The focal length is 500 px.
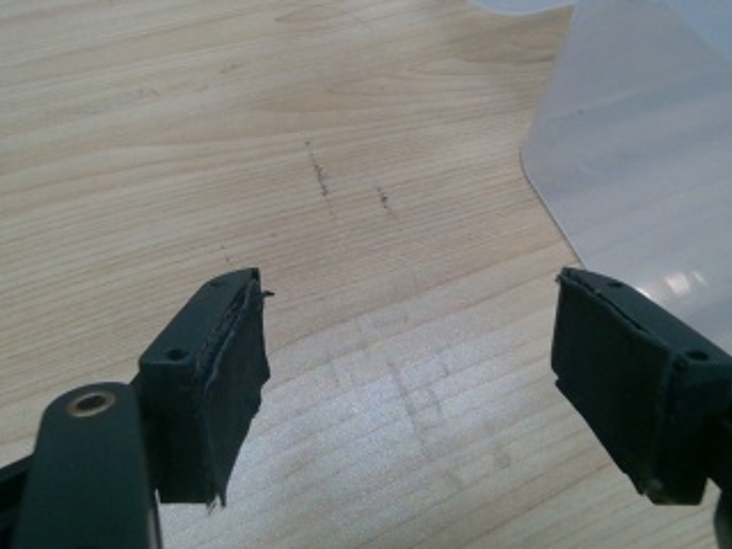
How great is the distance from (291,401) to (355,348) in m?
0.027

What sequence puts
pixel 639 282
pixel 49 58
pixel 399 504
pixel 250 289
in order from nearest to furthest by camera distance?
1. pixel 250 289
2. pixel 399 504
3. pixel 639 282
4. pixel 49 58

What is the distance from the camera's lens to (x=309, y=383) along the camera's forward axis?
16.1 centimetres

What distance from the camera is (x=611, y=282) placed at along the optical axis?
9.3cm

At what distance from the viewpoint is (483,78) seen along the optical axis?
0.227m

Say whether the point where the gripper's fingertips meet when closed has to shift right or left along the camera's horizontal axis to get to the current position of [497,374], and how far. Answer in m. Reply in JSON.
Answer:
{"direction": "right", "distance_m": 0.035}

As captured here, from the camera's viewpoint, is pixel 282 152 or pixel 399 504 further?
pixel 282 152

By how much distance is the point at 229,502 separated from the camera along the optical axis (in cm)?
14.3

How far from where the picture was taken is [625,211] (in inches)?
6.65

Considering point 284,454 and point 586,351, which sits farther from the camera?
point 284,454

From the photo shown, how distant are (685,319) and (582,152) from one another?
0.069m

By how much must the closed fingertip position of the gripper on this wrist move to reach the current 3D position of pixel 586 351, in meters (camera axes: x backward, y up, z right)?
(0.021, -0.008, 0.032)

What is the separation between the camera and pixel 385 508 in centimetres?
14.4

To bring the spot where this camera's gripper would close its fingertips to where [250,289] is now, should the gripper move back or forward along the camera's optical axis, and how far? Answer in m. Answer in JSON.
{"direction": "back", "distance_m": 0.018}

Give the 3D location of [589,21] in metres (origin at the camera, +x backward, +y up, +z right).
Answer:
(-0.149, 0.076, 0.067)

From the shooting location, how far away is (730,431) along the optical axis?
0.067 metres

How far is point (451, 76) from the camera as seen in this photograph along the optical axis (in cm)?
22.7

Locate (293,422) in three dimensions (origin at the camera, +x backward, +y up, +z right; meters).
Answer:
(-0.155, -0.046, -0.023)

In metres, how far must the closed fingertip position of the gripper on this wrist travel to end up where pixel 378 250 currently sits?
0.073

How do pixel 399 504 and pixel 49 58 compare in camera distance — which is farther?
pixel 49 58

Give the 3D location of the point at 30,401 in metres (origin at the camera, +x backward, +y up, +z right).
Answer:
(-0.154, -0.041, -0.107)

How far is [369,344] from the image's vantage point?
0.550 ft

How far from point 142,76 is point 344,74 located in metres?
0.091

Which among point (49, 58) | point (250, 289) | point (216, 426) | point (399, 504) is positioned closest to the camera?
point (216, 426)

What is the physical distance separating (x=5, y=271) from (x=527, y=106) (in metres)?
0.219

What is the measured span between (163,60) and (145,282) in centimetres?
11.5

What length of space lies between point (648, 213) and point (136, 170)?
0.191m
